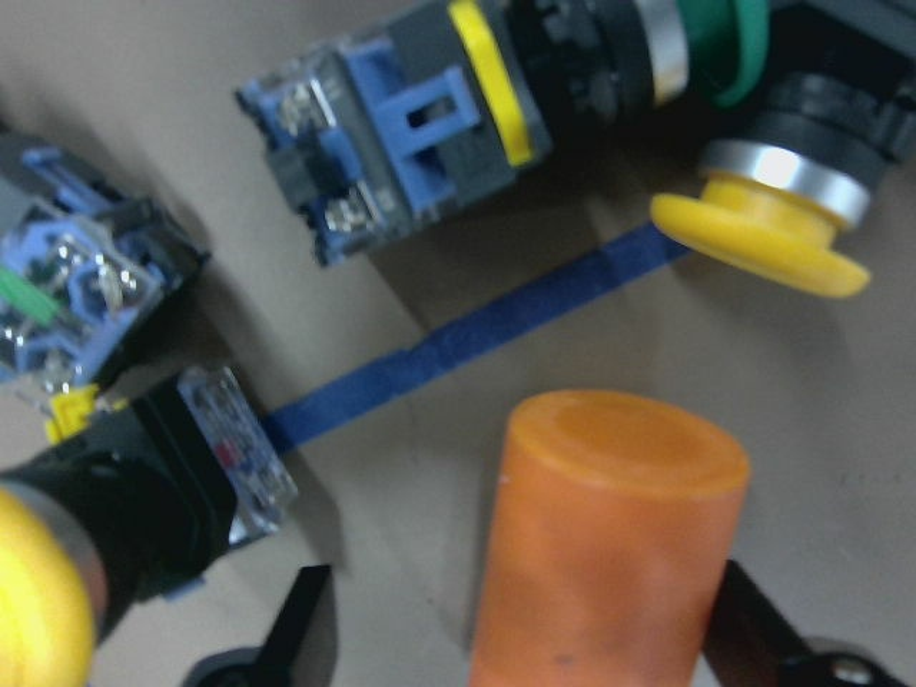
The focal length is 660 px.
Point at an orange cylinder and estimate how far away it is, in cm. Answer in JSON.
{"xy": [621, 494], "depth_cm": 10.8}
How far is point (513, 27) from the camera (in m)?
0.10
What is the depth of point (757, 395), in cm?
15.1
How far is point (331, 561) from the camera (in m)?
0.16
